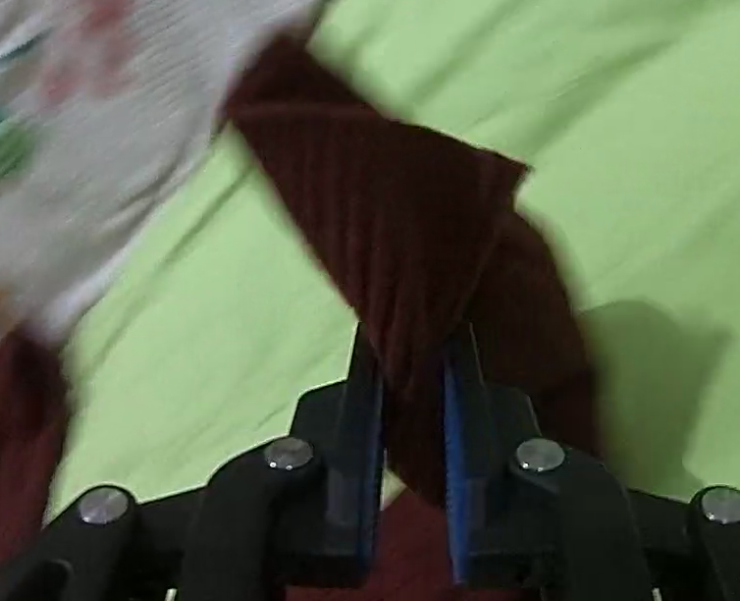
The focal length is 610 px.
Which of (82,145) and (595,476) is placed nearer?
(595,476)

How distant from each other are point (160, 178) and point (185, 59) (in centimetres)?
10.0

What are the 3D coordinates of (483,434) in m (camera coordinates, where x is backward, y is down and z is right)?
(-0.086, 0.020, 0.016)

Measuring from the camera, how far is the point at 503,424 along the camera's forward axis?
0.087 metres

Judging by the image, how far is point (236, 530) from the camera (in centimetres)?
6.9

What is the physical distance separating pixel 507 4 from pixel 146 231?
344 millimetres

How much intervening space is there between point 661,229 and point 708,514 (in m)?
0.183

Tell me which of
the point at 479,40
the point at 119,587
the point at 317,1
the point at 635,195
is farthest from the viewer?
the point at 317,1

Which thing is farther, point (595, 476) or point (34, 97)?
point (34, 97)

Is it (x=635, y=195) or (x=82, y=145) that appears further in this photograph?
(x=82, y=145)

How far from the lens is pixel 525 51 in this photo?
0.913ft

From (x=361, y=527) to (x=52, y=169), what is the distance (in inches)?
19.20

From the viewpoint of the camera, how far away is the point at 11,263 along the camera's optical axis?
49.5cm

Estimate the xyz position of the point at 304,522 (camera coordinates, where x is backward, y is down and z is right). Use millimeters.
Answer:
(-75, 29, -9)

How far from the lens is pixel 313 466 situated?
0.081m

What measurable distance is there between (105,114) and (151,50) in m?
0.066

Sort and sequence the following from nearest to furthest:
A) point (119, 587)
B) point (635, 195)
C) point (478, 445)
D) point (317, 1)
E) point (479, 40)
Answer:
point (119, 587) < point (478, 445) < point (635, 195) < point (479, 40) < point (317, 1)

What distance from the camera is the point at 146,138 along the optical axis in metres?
0.451

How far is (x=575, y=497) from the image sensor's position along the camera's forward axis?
0.071 meters

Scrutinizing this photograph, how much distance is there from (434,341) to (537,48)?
0.737ft

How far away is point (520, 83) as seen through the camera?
0.277 m

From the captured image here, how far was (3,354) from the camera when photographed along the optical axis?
0.503 meters

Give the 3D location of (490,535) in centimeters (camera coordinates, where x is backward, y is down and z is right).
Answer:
(-7.1, 3.0, 1.4)
